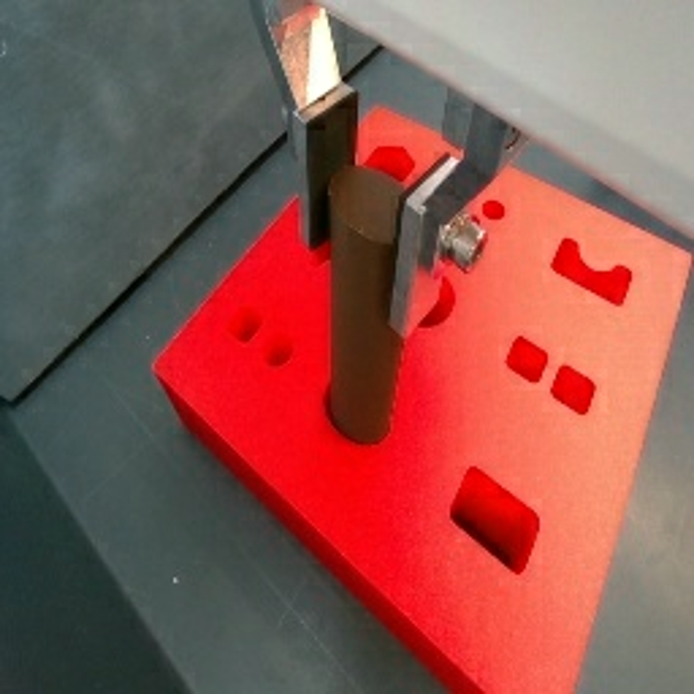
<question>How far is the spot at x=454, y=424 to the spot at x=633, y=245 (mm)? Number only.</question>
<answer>151</answer>
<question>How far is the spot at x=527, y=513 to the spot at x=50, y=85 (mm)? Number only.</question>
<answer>363</answer>
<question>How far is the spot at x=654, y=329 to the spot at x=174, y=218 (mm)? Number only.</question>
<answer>332</answer>
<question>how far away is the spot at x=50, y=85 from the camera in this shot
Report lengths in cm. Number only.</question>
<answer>29.4</answer>
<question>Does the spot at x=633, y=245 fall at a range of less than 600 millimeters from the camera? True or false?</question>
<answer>True</answer>
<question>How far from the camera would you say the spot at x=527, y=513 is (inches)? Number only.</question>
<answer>7.6</answer>
